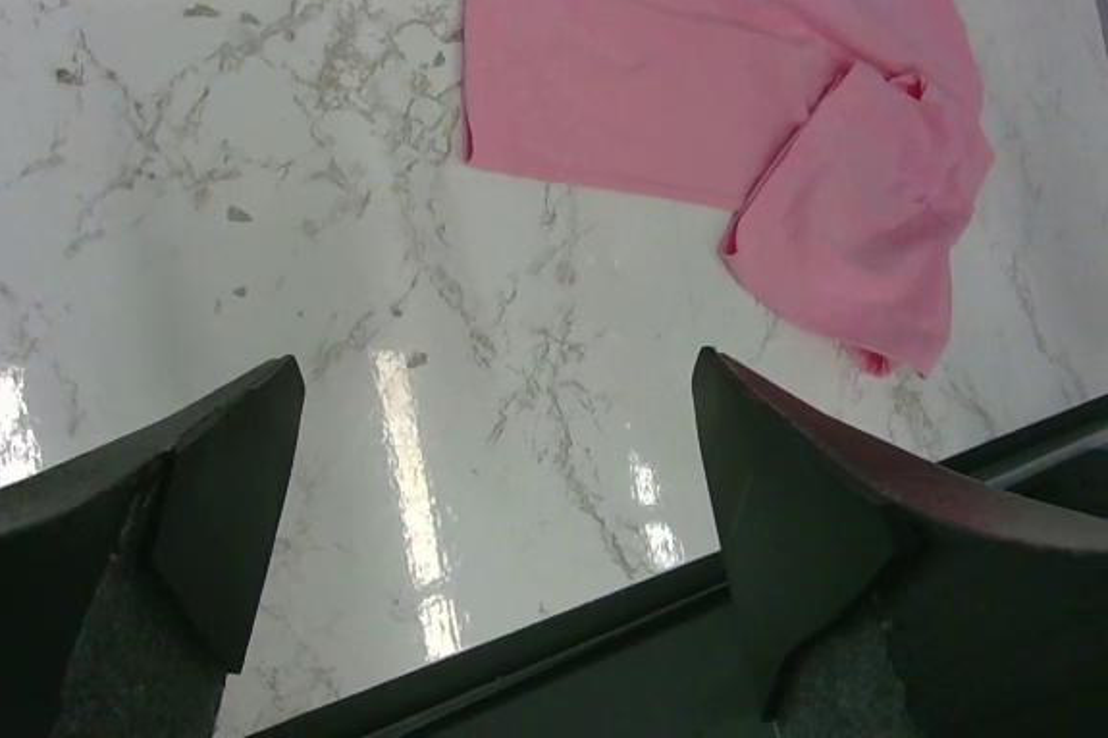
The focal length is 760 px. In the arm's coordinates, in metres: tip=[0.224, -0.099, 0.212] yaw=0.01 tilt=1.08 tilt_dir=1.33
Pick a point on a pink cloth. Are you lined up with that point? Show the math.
Pink cloth: at (712, 16)
Where the gripper would land if lowered straight down: (302, 383)
Error right in the image ≈ 0.238 m
Error up in the image ≈ 0.223 m
Image right, in the arm's axes = (cos(yaw), sin(yaw)) = (cos(0.01), sin(0.01)) = (1.000, 0.010)
Image up, in the arm's axes = (-sin(yaw), cos(yaw)) = (-0.010, 1.000)
Move = error right × image right + error up × image up = 0.238 × (1.000, 0.010) + 0.223 × (-0.010, 1.000) = (0.236, 0.225) m
New position = tip + move = (0.224, -0.099) + (0.236, 0.225) = (0.460, 0.126) m
Length of the move = √(0.236² + 0.225²) = 0.326 m
Lined up (within 0.02 m)? 0.326 ≥ 0.02, so no
